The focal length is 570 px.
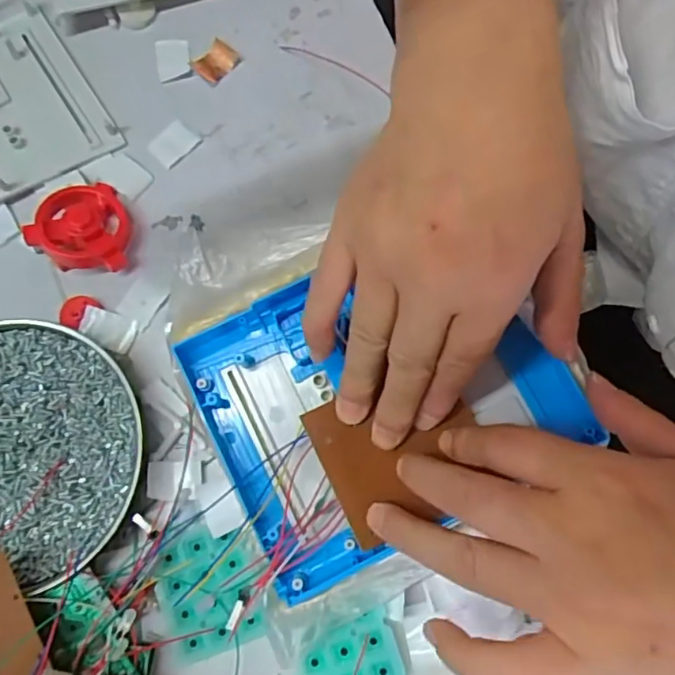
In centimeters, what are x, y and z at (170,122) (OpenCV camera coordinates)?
(-10.2, -13.1, 34.9)

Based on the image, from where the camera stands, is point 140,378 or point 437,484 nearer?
point 437,484

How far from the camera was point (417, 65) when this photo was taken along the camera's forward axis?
206mm

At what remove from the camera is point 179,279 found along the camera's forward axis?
1.048ft

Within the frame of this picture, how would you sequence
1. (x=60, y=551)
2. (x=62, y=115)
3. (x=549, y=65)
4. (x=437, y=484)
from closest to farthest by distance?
(x=549, y=65)
(x=437, y=484)
(x=60, y=551)
(x=62, y=115)

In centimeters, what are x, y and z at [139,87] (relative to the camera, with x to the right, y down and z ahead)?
(-12.3, -15.5, 35.6)

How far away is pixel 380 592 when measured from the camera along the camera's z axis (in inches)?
10.45

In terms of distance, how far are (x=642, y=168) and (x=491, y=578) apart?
0.192 metres

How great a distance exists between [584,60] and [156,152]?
0.783 ft

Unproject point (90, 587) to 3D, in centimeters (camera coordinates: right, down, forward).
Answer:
(-11.9, 12.1, 27.6)

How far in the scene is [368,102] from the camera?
343mm

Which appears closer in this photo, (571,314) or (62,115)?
(571,314)

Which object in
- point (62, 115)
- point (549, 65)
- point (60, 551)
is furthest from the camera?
point (62, 115)

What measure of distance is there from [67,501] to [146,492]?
0.134 feet

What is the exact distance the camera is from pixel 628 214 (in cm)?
29.6

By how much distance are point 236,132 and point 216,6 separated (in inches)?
3.44

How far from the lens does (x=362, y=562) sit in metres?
0.256

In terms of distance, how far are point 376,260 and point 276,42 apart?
8.66 inches

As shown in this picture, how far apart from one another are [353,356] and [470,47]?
0.125 meters

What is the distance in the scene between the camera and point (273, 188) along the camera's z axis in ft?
1.113

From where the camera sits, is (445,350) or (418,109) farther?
(445,350)

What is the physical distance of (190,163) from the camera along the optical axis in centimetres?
34.6

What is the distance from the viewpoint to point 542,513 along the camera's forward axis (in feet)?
0.664
